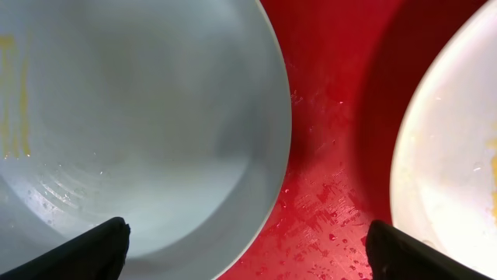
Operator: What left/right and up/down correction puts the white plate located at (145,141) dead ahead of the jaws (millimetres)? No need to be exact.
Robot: left: 52 millimeters / up: 16 millimeters
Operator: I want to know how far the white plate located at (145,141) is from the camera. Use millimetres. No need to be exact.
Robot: around 131 millimeters
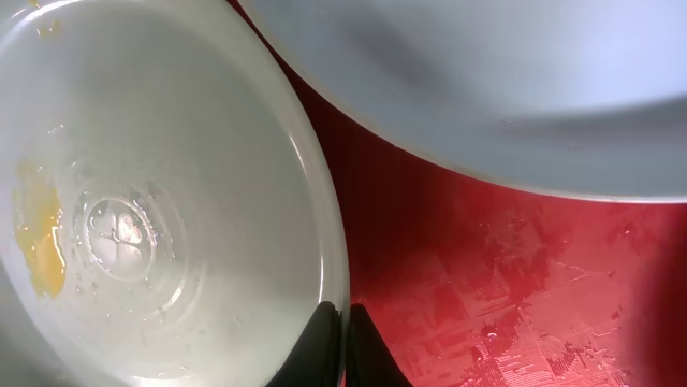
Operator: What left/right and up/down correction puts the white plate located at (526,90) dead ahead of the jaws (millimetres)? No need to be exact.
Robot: right: 43 millimeters / up: 59 millimeters
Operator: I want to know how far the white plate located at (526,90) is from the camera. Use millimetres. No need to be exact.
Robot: around 80 millimeters
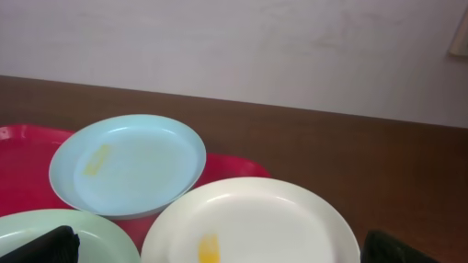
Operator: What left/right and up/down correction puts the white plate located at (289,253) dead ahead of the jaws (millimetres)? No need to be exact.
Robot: right: 64 millimeters / down: 141 millimeters
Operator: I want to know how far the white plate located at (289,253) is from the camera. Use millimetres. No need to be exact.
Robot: around 271 millimeters
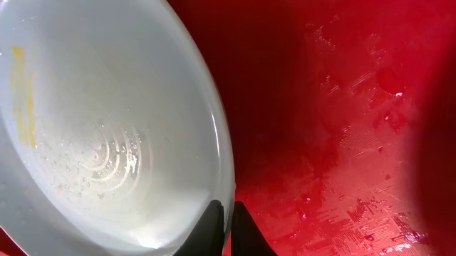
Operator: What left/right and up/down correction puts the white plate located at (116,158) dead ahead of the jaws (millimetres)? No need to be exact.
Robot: left: 59 millimeters / up: 4 millimeters
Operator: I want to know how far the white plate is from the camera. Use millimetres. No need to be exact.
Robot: around 123 millimeters
